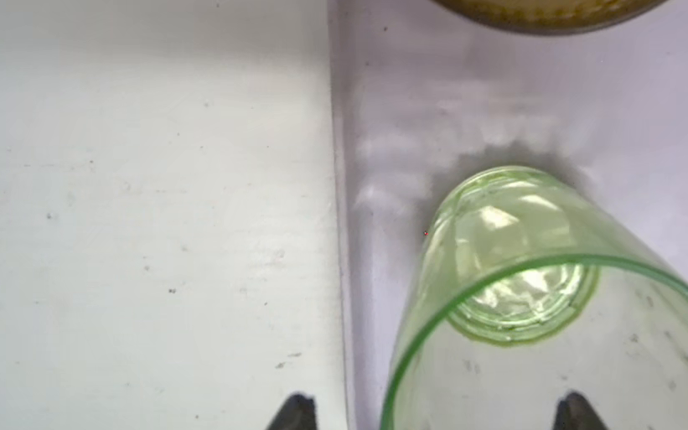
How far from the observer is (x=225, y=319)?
20.9 cm

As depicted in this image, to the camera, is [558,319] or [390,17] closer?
[390,17]

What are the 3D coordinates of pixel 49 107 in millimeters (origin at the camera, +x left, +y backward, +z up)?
(90, -189, 33)

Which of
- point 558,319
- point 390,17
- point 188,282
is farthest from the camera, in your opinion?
point 188,282

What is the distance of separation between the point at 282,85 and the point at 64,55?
66 mm

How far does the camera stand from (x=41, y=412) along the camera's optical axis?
0.758ft

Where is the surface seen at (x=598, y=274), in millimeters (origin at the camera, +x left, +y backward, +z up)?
(-82, -178, -18)

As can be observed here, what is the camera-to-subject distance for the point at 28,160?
0.20m

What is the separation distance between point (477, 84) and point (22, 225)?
0.502 ft

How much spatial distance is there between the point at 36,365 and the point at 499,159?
17.1 cm

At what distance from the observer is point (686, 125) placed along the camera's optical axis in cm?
15.9

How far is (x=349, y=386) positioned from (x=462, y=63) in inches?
4.36

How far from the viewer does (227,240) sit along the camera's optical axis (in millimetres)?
198

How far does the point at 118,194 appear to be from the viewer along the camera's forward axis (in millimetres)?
196

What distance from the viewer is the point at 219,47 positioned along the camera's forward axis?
174 mm

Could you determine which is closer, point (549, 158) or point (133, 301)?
point (549, 158)

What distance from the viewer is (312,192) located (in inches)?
7.39

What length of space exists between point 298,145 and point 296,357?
0.07m

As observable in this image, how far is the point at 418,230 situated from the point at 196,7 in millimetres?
94

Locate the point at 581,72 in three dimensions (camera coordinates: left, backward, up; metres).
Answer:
(-0.072, -0.159, 0.040)

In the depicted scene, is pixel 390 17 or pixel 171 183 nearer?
pixel 390 17

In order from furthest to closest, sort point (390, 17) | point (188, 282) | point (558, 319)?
point (188, 282) → point (558, 319) → point (390, 17)

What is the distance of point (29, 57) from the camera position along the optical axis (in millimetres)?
184
